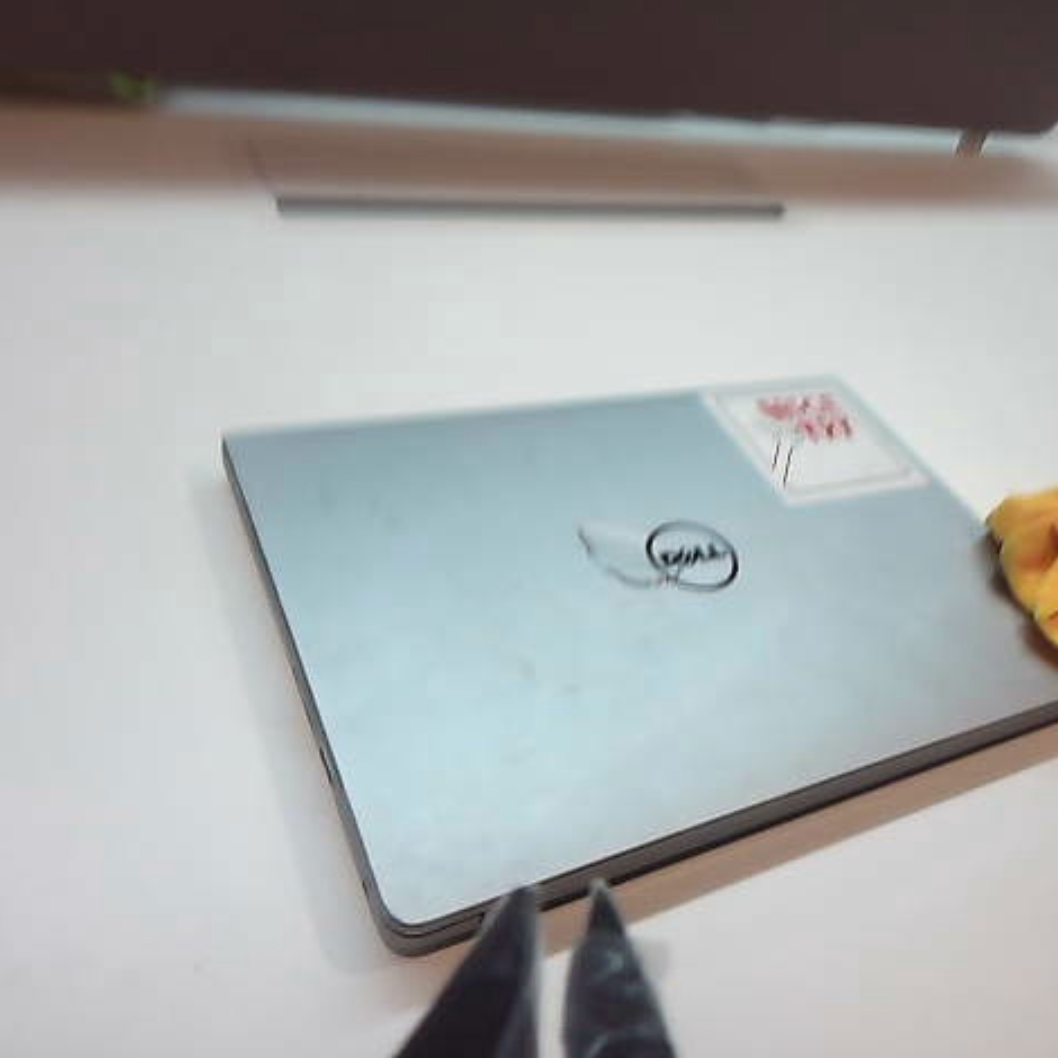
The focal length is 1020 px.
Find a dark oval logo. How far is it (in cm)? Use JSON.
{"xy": [692, 552], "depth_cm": 42.5}
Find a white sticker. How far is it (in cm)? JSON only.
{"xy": [807, 437], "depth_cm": 51.5}
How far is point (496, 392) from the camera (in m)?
0.509
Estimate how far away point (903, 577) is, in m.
0.449
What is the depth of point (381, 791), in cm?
30.6
